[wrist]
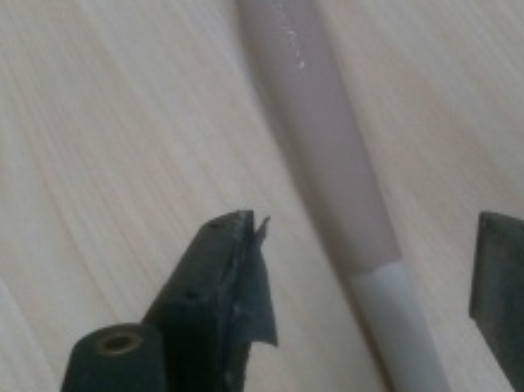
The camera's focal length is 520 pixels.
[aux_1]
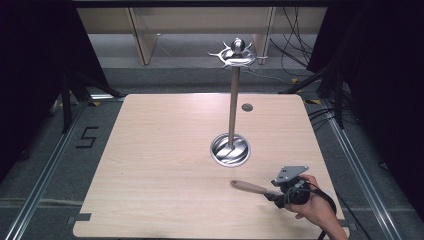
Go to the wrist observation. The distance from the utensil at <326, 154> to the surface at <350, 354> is 2.4 inches.
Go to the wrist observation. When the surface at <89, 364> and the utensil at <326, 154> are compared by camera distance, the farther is the utensil at <326, 154>.
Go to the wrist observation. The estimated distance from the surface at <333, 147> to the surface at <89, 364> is 4.4 inches.
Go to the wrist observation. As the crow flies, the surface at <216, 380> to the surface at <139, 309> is 3.2 inches.
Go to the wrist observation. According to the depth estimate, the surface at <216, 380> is 2.8 inches from the camera.
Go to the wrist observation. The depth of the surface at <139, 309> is 5.8 inches.
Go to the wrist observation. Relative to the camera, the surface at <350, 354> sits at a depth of 5.5 inches.
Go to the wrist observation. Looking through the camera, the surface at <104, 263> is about 6.1 inches away.
